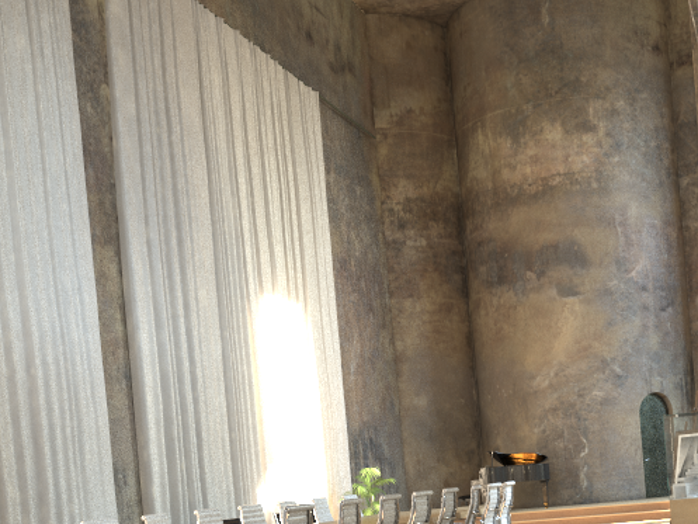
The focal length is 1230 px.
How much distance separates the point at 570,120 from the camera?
2713 cm

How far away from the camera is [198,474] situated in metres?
17.9

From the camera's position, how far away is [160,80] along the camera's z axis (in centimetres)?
1873

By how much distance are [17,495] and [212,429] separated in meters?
4.92

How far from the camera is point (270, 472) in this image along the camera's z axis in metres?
20.2

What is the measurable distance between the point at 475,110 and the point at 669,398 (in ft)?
25.2

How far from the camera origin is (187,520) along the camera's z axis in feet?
56.5

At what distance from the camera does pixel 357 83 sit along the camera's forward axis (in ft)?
92.0

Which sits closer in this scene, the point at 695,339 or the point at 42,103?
the point at 42,103

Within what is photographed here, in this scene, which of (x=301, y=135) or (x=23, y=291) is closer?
(x=23, y=291)

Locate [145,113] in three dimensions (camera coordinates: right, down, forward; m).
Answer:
(-2.73, -1.94, 18.11)

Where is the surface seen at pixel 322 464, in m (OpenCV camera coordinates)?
(-0.51, 3.60, 22.25)

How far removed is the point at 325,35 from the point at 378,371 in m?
6.80

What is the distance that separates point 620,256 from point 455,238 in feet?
13.9

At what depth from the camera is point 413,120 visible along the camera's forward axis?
2911 centimetres

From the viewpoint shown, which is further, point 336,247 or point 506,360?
point 506,360

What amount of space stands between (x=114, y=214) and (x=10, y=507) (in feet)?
16.0

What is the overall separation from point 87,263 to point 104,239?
0.84m

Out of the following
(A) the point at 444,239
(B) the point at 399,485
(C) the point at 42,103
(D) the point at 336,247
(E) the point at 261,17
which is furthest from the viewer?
(A) the point at 444,239

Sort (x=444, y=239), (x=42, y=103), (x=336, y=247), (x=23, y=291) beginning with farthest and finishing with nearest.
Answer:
1. (x=444, y=239)
2. (x=336, y=247)
3. (x=42, y=103)
4. (x=23, y=291)

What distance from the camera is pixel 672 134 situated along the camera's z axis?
28.0 metres

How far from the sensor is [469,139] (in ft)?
94.1

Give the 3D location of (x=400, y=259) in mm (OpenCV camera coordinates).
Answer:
(1173, -52, 28367)
